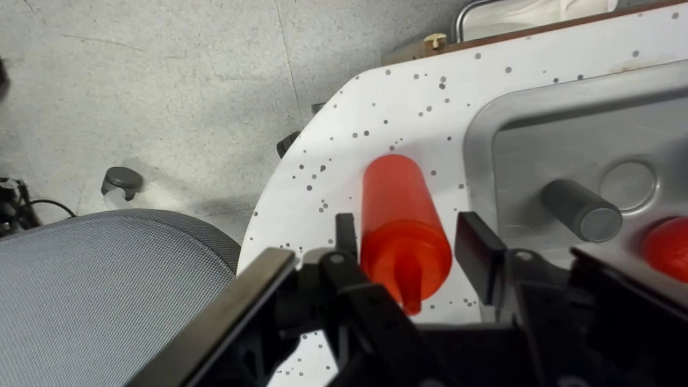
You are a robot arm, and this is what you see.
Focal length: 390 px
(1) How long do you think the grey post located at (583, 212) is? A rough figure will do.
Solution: 6 cm.
